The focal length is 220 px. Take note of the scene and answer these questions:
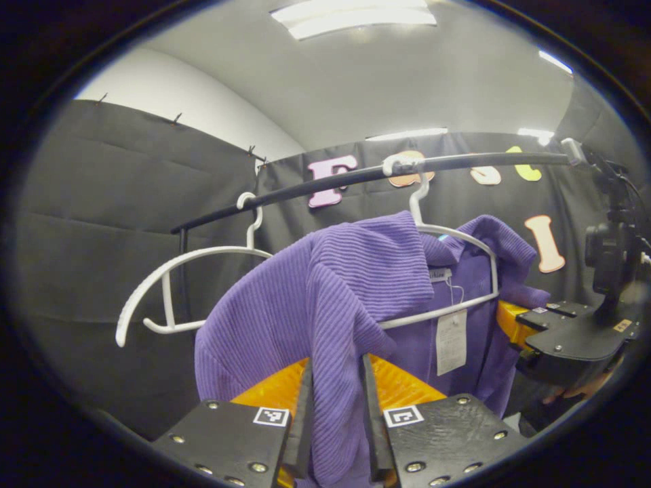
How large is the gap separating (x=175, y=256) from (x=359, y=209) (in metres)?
0.862

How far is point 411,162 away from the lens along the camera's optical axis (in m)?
0.210

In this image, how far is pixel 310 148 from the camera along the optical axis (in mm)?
2704

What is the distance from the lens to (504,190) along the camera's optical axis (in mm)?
772

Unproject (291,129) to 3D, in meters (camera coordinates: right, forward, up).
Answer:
(-0.409, 2.234, 1.556)

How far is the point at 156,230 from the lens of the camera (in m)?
0.655

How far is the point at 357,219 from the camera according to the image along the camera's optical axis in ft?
3.381

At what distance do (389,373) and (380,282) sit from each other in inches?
2.88

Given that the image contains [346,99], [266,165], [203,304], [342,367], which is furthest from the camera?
[346,99]

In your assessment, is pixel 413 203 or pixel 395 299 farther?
pixel 413 203

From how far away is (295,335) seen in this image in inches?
5.69

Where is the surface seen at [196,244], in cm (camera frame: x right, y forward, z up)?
(-54.9, 81.1, 0.0)

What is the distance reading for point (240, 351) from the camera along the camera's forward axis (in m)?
0.127

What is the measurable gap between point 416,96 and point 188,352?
2906 millimetres

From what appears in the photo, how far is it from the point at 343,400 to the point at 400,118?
283.7 cm

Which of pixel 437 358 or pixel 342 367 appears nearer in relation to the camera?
pixel 342 367

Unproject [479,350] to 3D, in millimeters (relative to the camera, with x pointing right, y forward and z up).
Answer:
(198, 193, -156)

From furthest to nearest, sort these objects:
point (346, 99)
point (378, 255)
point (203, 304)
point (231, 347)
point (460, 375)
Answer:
point (346, 99), point (203, 304), point (460, 375), point (378, 255), point (231, 347)

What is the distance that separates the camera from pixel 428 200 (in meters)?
0.929

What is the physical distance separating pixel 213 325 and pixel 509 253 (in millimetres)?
302

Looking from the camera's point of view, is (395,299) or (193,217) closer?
(395,299)

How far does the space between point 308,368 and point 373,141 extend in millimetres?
1272

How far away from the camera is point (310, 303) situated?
142 millimetres
